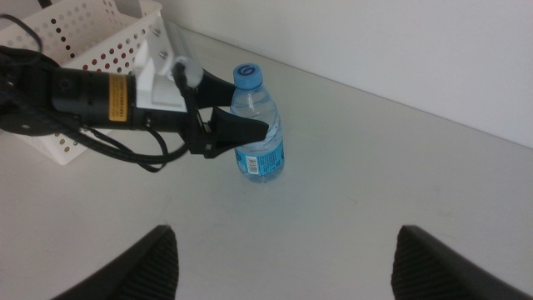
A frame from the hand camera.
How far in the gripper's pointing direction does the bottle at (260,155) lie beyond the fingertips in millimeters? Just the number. 338
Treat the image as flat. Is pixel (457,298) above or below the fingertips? below
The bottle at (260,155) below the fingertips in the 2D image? no
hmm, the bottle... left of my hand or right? left
